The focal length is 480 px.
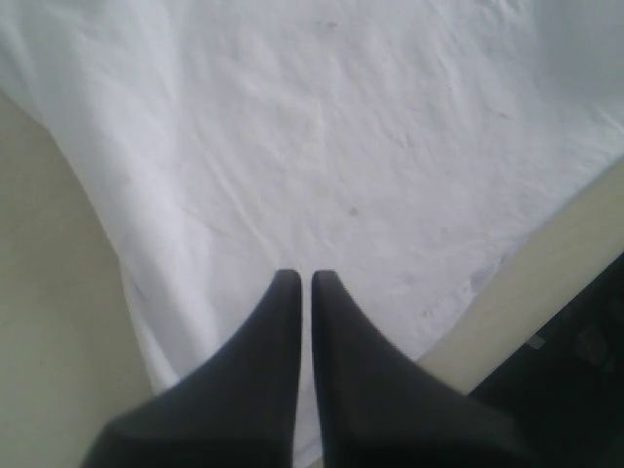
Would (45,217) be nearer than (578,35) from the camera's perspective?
Yes

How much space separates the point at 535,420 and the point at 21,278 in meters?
0.30

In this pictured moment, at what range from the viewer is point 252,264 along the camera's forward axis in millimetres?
256

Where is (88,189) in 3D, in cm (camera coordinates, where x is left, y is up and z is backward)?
(11.2, 1.1, -24.3)

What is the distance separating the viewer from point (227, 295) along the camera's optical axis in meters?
0.25

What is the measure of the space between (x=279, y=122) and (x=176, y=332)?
125mm

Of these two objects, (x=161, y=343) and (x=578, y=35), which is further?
(x=578, y=35)

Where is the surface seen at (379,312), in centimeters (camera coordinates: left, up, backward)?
(-3.9, -5.6, -27.0)

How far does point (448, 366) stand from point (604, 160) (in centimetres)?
17.0

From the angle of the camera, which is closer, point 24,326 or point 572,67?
point 24,326

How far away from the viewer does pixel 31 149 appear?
0.787ft

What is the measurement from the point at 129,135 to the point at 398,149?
5.87 inches

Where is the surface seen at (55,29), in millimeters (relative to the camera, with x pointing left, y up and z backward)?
(131, 93, -248)

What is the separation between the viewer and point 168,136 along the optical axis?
0.829ft

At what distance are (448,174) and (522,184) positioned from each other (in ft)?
0.16

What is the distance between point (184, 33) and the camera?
0.26m

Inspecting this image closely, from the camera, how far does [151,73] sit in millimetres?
256

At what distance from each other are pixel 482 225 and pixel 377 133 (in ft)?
0.28

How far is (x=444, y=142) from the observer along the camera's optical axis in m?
0.29

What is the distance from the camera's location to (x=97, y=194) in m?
0.24

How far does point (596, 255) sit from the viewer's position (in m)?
0.31
